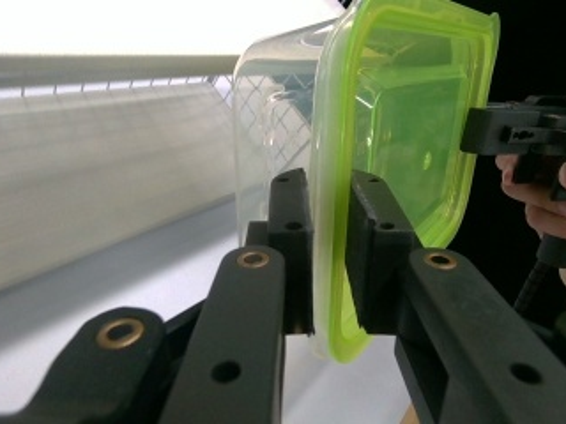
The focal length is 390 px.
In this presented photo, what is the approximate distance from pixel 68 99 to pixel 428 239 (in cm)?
33.9

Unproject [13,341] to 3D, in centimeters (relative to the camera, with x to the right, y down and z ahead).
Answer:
(-17.6, 8.5, 25.7)

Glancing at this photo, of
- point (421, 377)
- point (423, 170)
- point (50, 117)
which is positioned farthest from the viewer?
point (50, 117)

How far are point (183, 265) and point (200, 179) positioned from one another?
0.097 meters

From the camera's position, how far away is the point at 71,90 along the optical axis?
0.369 m

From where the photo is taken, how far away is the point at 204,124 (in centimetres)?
45.0

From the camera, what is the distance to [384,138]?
18.8 centimetres

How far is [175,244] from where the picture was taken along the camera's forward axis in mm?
362

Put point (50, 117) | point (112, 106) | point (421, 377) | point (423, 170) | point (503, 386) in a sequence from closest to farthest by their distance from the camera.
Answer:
point (503, 386) < point (421, 377) < point (423, 170) < point (50, 117) < point (112, 106)

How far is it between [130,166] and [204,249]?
4.08 inches

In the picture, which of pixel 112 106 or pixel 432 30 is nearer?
pixel 432 30

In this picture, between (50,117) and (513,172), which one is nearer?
(513,172)

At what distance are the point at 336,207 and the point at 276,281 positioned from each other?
0.040 m

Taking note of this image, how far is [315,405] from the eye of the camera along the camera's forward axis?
0.354m

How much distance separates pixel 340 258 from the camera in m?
0.110

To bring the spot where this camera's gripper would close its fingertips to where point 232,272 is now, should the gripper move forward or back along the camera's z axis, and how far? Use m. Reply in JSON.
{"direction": "back", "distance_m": 0.036}

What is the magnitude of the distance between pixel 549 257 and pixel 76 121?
406 millimetres

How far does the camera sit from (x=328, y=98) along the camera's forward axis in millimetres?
97

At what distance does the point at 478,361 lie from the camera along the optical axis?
51 millimetres

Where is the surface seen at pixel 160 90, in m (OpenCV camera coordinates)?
(-0.138, -0.136, 0.438)

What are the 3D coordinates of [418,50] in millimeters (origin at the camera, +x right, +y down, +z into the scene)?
(62, -74, 173)

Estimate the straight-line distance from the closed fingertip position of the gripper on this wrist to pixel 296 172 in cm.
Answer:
1.6

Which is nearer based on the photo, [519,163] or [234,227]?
[519,163]

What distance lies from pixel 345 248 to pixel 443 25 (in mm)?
123

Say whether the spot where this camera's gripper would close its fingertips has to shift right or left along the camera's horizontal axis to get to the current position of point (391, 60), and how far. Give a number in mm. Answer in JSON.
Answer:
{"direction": "right", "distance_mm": 40}

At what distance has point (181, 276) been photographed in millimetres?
349

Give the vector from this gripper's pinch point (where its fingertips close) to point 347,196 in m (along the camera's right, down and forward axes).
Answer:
(0.008, 0.000, -0.004)
